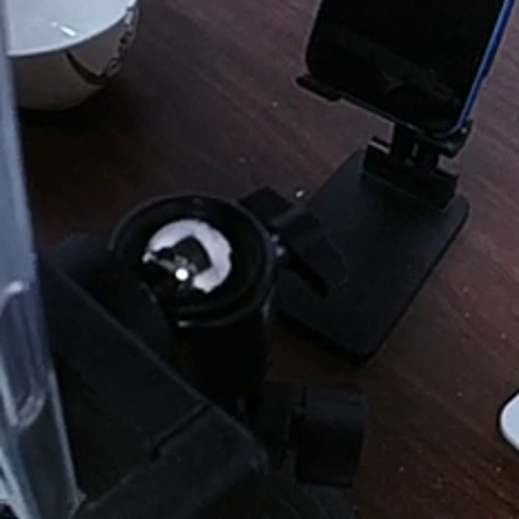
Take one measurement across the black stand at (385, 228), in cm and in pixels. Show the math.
Actual size ≈ 7.0 cm
Edge pixels: (324, 186), (436, 264)
Size in pixels = √((436 - 324)² + (264 - 186)²) = 136 px
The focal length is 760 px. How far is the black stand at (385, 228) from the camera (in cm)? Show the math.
Distance = focal length × actual size / size in pixels = 760 × 7.0 / 136 = 39.1 cm
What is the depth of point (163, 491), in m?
0.074
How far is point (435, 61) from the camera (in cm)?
27.5
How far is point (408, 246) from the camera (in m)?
0.358
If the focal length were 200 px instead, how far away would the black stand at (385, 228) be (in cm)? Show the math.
Distance = focal length × actual size / size in pixels = 200 × 7.0 / 136 = 10.3 cm
